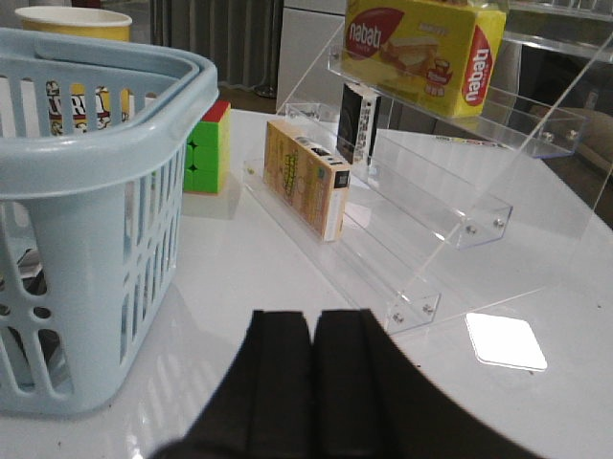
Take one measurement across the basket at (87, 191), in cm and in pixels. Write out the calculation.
Real span ≈ 25.5 cm
Edge pixels: (109, 40), (109, 399)
Apparent span = 399 - 40 = 359 px
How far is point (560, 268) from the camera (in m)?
0.508
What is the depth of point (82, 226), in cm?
20.7
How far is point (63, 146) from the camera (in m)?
0.178
